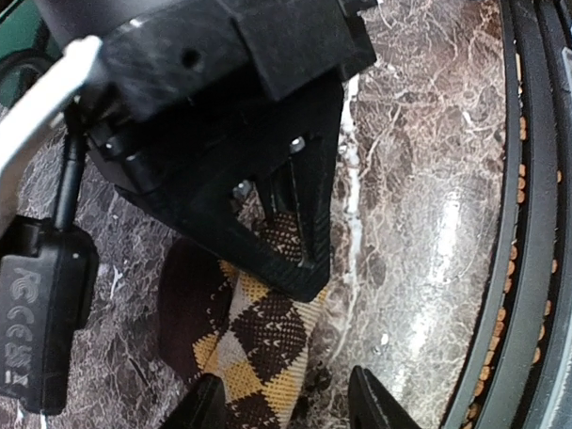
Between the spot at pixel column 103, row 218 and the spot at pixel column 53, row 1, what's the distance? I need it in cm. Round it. 14 centimetres
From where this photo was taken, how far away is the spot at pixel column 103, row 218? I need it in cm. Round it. 17 centimetres
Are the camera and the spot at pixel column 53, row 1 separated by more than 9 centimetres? nope
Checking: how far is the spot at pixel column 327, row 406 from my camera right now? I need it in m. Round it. 0.13 metres
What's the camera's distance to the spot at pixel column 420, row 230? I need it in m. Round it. 0.15 metres
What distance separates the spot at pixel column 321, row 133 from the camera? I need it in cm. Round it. 9 centimetres
